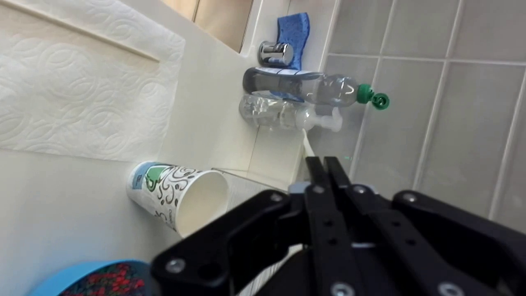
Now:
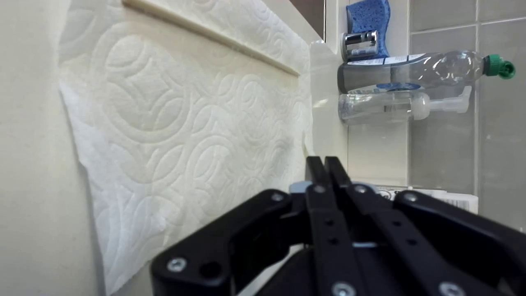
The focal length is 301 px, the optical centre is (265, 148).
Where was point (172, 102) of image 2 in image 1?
out of view
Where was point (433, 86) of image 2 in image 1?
[318, 103]
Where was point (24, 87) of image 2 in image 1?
out of view
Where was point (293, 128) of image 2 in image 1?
[139, 102]
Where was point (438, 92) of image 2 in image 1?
[319, 109]
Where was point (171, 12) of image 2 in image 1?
out of view
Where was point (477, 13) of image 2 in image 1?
[382, 47]
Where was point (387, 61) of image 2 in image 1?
[281, 72]
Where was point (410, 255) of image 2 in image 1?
on the gripper
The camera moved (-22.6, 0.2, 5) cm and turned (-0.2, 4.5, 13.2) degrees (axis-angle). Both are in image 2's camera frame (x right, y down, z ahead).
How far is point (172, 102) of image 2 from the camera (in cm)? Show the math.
In image 1: out of view, so can't triangulate
Depth by eye ≈ 15.9 cm
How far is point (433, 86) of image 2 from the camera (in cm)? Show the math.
In image 1: (318, 103)
Lens distortion: small
With the camera's turn undone = (318, 103) rotated by (0.2, -4.5, -13.2) degrees = (282, 94)
Disparity in x = 282 - 433 = -151 px
Pixels from centre = 282 - 265 = 17 px
Depth = (focal length × move right - pixels from centre × move ahead) / disparity = (301 × (-22.6) - 17 × 5) / (-151) = (-6802.6 - 85) / (-151) = -6887.6 / (-151) = 45.6 cm
